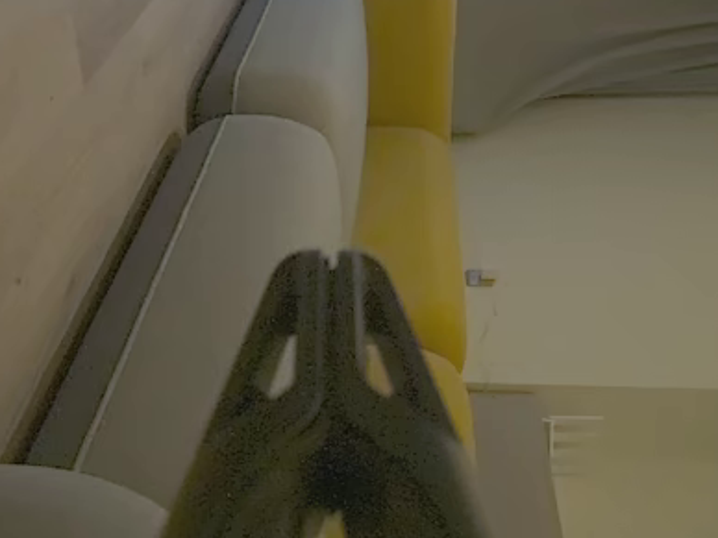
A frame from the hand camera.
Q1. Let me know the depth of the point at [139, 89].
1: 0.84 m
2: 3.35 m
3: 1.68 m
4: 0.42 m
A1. 3

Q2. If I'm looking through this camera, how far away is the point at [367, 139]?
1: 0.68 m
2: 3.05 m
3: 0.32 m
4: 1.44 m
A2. 2

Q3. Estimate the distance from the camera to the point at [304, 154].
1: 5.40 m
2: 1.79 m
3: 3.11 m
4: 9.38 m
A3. 2

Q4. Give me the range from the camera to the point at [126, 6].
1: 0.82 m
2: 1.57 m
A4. 2

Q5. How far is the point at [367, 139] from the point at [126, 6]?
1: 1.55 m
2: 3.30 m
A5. 1

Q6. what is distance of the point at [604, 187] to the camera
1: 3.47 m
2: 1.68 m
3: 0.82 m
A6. 1

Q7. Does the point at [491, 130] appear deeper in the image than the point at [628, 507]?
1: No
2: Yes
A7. 2

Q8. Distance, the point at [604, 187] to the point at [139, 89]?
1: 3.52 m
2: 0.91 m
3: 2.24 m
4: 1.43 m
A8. 3

